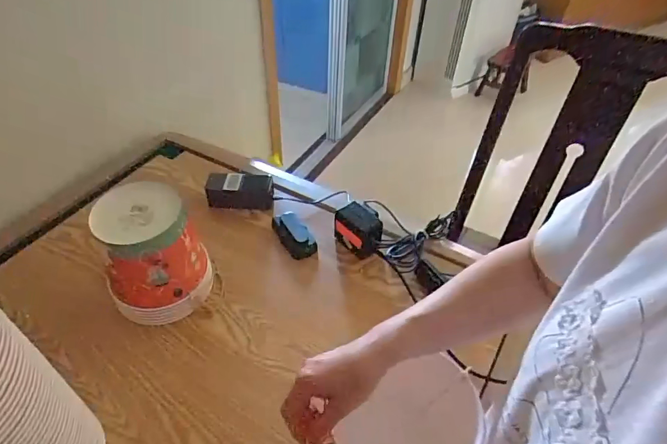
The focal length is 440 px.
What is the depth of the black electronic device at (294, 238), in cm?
82.1
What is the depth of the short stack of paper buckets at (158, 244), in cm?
68.0
